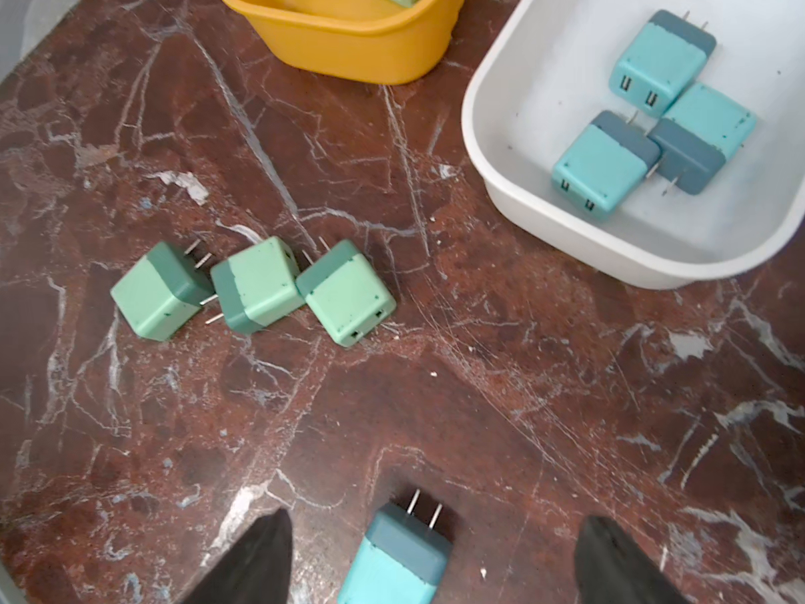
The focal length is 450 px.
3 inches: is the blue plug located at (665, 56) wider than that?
No.
